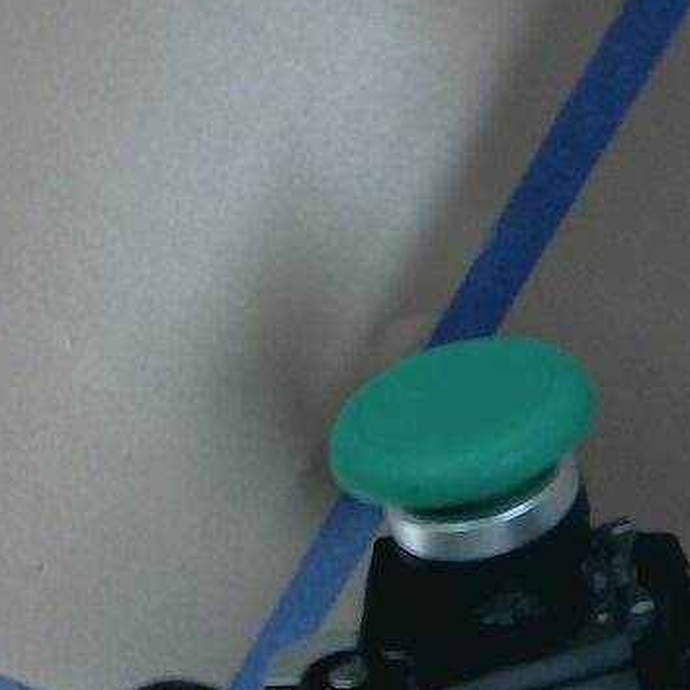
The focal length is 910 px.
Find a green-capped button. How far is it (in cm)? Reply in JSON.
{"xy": [462, 423], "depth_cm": 13.1}
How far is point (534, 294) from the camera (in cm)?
16.2
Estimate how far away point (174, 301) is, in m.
0.16
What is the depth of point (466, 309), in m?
0.16
